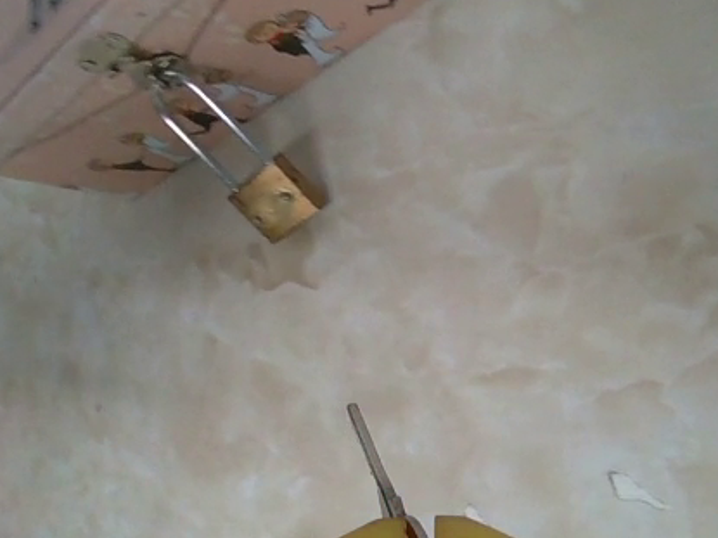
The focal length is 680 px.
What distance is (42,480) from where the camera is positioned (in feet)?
1.313

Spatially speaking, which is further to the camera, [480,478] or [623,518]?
[480,478]

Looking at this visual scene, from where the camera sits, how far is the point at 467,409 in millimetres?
218

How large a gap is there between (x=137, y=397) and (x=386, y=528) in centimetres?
28.4

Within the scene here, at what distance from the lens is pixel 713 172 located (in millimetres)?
175

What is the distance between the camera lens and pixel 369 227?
0.253 metres

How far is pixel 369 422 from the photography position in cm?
24.4

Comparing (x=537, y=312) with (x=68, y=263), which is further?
(x=68, y=263)

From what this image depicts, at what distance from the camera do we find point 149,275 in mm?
345

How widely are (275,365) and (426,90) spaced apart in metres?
0.123

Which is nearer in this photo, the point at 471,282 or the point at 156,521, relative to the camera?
the point at 471,282

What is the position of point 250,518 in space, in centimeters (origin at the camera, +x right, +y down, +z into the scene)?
(-4.5, 10.3, 28.1)

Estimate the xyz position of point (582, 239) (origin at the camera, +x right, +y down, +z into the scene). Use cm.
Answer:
(6.6, -0.9, 19.8)

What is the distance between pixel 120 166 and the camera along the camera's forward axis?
324 millimetres

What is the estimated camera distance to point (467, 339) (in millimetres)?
220

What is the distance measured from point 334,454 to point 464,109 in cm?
13.3

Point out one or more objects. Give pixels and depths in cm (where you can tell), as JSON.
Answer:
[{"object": "brass padlock", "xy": [277, 198], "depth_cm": 26.0}, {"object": "pink tin", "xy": [201, 0], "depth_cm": 22.1}, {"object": "key", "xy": [374, 464]}]

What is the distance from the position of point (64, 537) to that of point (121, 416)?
88 mm
